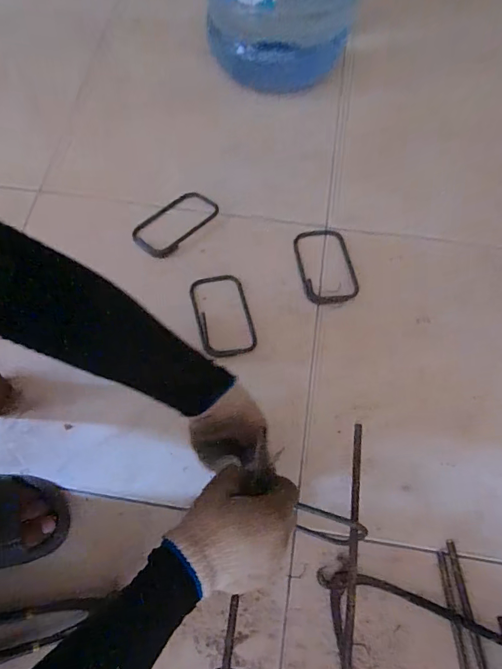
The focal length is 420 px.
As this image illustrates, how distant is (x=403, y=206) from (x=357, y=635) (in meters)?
0.670

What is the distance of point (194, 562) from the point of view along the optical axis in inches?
12.64

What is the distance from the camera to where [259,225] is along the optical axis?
0.761m

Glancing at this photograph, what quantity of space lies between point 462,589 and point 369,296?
0.433m

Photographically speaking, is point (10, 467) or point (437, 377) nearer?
point (10, 467)

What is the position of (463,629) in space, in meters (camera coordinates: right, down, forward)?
(0.248, 0.342, 0.436)

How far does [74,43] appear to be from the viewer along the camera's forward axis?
3.714ft

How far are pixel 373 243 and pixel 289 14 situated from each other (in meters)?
0.428

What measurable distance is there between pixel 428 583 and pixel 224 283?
0.512 metres

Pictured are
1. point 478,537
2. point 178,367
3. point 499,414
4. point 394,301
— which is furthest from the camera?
point 394,301

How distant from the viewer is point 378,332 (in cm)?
66.6

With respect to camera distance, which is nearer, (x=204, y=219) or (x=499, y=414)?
(x=499, y=414)

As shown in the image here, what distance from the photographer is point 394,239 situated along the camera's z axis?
762 mm

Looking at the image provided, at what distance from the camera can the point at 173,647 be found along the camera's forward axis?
404 mm

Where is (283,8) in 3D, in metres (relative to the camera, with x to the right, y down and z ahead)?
(0.047, -0.529, 0.880)

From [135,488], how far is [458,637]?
0.429 m

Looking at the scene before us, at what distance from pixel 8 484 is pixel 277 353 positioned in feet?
1.329

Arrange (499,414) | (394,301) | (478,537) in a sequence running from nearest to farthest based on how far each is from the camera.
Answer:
1. (478,537)
2. (499,414)
3. (394,301)

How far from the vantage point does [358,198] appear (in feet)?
2.671

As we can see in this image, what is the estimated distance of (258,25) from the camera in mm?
893

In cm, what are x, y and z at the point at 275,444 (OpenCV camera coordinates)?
(3.2, 15.5, 55.3)

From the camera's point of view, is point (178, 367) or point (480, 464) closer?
point (178, 367)

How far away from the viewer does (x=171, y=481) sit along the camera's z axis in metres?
0.514
